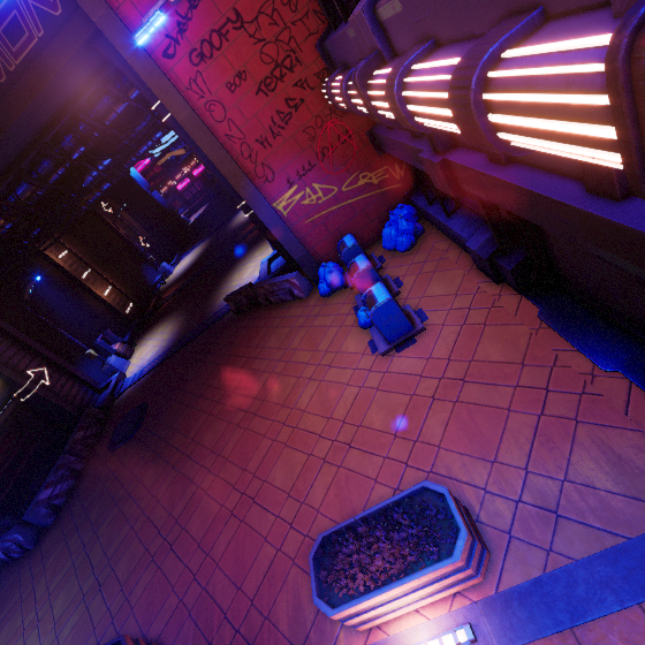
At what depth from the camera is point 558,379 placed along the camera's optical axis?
580cm

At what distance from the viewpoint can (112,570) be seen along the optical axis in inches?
357

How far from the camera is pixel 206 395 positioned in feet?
40.4

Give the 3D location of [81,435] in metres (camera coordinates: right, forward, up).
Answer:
(-10.35, 15.34, -4.86)

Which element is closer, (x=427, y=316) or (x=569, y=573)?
(x=569, y=573)

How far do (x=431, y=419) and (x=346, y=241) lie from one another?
241 inches

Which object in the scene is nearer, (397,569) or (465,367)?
(397,569)

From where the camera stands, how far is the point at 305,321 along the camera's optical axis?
1164 centimetres

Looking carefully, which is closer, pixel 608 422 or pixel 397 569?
pixel 397 569

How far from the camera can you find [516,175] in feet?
15.3

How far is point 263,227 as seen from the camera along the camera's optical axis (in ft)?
44.9

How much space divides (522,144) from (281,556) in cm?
700

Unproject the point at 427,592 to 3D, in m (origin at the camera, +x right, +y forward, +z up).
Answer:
(1.30, 4.62, -3.36)

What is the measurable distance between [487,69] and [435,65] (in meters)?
1.14

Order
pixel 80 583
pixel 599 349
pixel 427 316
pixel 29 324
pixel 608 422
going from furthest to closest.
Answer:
pixel 29 324
pixel 80 583
pixel 427 316
pixel 599 349
pixel 608 422

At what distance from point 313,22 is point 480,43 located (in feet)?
27.0

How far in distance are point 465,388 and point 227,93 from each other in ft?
30.2

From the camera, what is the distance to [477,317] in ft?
24.9

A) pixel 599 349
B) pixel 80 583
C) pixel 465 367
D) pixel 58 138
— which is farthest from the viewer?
pixel 58 138

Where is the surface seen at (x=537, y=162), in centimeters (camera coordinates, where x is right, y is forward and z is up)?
(251, 444, 187)

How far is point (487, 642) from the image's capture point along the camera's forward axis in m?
4.24

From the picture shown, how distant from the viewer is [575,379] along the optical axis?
18.5ft

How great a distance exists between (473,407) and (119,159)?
17.8 metres
